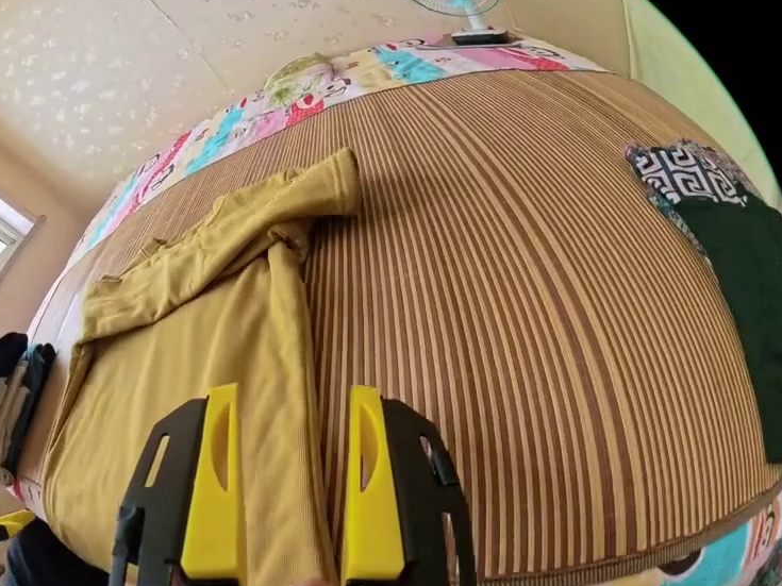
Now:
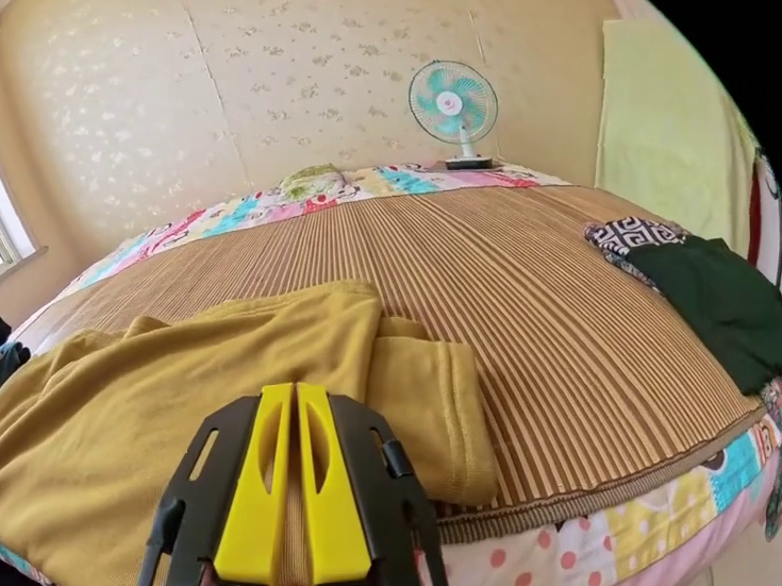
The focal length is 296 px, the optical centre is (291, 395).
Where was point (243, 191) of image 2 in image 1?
[225, 102]
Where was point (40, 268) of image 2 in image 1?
[44, 239]
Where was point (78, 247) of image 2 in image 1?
[74, 204]
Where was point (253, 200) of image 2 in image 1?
[238, 110]
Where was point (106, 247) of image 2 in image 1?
[102, 195]
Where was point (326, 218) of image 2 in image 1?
[309, 131]
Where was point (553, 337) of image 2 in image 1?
[547, 355]
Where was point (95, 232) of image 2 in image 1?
[86, 184]
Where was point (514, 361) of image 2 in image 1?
[480, 397]
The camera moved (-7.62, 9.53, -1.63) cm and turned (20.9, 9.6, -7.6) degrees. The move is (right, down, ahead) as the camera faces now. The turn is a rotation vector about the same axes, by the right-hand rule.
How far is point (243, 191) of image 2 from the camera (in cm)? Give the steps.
Same point in image 1: (225, 102)
Lens distortion: too large to triangulate
Depth ~ 126.9 cm
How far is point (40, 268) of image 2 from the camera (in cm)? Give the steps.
Same point in image 1: (44, 239)
Lens distortion: too large to triangulate
Depth ~ 128.9 cm
